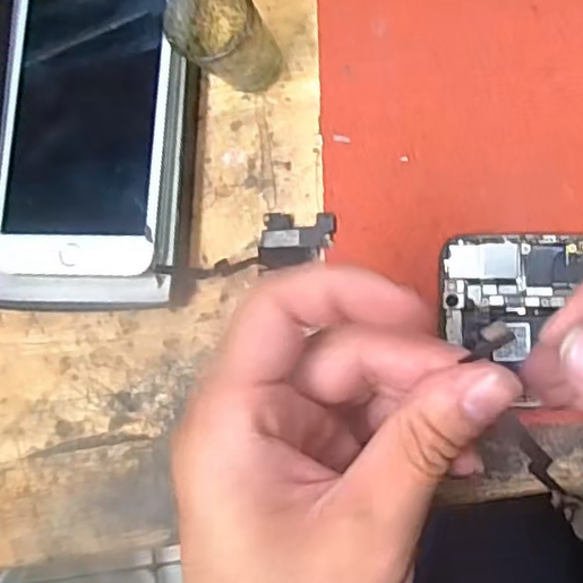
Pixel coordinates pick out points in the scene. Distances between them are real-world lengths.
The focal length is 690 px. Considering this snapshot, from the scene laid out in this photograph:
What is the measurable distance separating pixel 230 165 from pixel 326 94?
0.055 m

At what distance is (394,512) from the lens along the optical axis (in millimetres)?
186

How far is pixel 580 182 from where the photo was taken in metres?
0.273

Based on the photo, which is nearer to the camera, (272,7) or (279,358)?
(279,358)

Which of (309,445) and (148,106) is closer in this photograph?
(309,445)

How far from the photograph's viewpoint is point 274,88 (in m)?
0.322

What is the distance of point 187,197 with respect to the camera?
0.327m

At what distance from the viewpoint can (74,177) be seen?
13.02 inches

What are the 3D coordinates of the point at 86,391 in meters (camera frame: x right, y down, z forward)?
(-0.087, 0.043, 0.338)

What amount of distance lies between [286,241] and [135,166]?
0.246 ft

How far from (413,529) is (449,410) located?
0.033 m

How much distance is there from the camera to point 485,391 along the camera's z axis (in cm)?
18.5

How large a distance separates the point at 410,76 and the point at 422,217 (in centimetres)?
6.4

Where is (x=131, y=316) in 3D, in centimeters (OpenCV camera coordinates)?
(-6.8, 1.0, 33.4)

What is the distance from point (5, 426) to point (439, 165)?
0.228 metres

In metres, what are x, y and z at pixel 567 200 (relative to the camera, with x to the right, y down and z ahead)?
(0.117, -0.038, 0.274)

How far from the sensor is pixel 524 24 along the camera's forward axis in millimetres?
283

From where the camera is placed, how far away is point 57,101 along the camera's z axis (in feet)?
1.103

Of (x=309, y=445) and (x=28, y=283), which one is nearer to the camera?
(x=309, y=445)

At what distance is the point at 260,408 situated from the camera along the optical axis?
19.1 cm

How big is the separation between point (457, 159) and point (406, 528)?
163 millimetres
